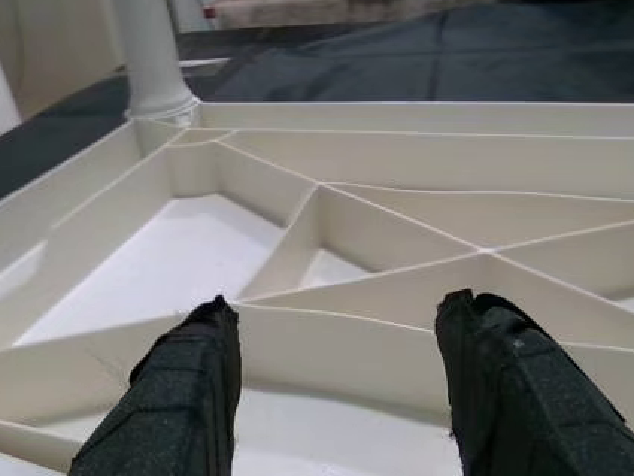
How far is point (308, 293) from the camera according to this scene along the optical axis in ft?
0.679

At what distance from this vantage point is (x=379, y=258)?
0.835ft

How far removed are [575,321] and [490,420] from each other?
0.130 metres

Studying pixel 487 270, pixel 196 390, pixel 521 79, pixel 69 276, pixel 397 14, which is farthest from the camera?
pixel 397 14

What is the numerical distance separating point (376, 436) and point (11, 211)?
0.718 ft

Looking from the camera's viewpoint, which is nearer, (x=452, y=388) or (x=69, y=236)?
(x=452, y=388)

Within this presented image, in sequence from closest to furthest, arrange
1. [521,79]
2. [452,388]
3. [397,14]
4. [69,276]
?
1. [452,388]
2. [69,276]
3. [521,79]
4. [397,14]

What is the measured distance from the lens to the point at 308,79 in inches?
23.35

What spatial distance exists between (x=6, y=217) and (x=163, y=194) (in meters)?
0.087

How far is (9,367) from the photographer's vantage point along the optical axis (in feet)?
0.640

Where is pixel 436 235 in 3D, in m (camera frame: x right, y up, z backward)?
(0.043, 0.001, -0.227)

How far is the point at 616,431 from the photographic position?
0.067 meters

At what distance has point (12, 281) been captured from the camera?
0.267 meters

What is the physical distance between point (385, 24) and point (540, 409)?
0.751 m

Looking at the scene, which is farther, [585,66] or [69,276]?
[585,66]

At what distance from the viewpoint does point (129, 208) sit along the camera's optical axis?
32.4 cm

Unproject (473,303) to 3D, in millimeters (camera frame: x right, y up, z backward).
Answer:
(24, -10, -96)

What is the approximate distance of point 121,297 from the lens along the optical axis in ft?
0.876

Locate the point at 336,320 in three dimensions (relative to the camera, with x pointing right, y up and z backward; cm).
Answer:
(0.6, -2.6, -19.1)

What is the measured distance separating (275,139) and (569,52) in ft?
1.200

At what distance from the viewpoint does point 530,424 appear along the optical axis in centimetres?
7.0

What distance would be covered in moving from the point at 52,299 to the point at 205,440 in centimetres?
22.5
